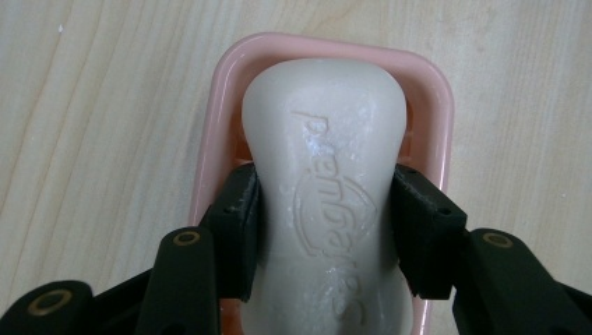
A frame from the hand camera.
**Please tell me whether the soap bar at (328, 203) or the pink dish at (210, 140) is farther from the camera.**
The pink dish

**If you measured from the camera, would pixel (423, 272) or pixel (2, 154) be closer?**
Pixel (423, 272)

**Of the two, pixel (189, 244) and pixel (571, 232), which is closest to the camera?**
Pixel (189, 244)

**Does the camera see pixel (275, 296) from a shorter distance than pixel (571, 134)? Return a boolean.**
True

